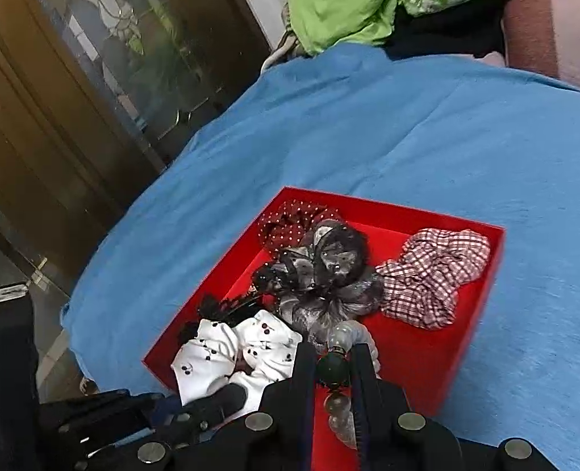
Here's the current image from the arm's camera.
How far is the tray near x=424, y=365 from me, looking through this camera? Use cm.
21.6 centimeters
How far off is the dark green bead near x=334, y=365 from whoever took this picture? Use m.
0.109 meters
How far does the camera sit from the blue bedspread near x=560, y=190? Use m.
0.262 meters
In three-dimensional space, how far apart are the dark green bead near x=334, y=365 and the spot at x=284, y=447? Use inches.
1.6 inches
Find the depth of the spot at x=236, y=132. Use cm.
60.2 centimeters
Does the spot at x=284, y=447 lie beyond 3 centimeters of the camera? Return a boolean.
True
